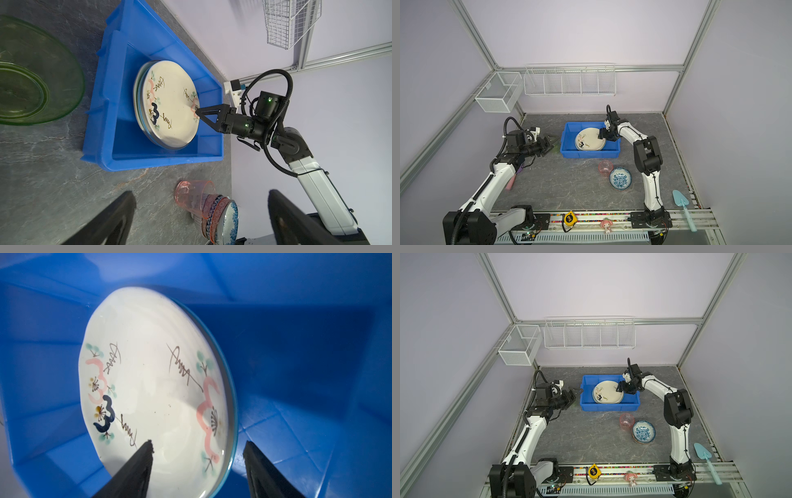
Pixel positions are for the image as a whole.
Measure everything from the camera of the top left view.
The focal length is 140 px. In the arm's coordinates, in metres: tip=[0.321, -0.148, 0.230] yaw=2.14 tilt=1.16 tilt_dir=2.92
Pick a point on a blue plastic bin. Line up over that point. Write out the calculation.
Blue plastic bin: at (101, 106)
Going straight down, the gripper lands at: (69, 177)
Error right in the picture ≈ -0.006 m (as if seen from straight overhead; perspective puts the point's pixel right of the landing spot)
Error up in the picture ≈ 0.086 m
Picture right, in the arm's axes = (cos(yaw), sin(yaw)) = (cos(2.14), sin(2.14)) = (-0.539, 0.842)
Picture up, in the arm's axes = (-sin(yaw), cos(yaw)) = (-0.842, -0.539)
Move = error right * picture right + error up * picture up = -0.006 * (-0.539, 0.842) + 0.086 * (-0.842, -0.539) = (-0.069, -0.051) m
Target = tip + move = (0.321, -0.148) + (-0.069, -0.051) = (0.252, -0.199) m
Length of the move = sqrt((-0.069)^2 + (-0.051)^2) = 0.086 m
Lined up before the move (within 0.02 m)? 0.086 >= 0.02, so no
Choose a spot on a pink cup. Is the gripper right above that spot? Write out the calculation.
Pink cup: at (191, 195)
Going straight down, the gripper lands at: (69, 177)
Error right in the picture ≈ 0.232 m
Error up in the picture ≈ -0.062 m
Picture right, in the arm's axes = (cos(yaw), sin(yaw)) = (cos(2.14), sin(2.14)) = (-0.539, 0.842)
Picture up, in the arm's axes = (-sin(yaw), cos(yaw)) = (-0.842, -0.539)
Move = error right * picture right + error up * picture up = 0.232 * (-0.539, 0.842) + (-0.062) * (-0.842, -0.539) = (-0.073, 0.229) m
Target = tip + move = (0.321, -0.148) + (-0.073, 0.229) = (0.248, 0.081) m
Length of the move = sqrt((-0.073)^2 + 0.229^2) = 0.240 m
Lined up (within 0.02 m)? 0.240 >= 0.02, so no
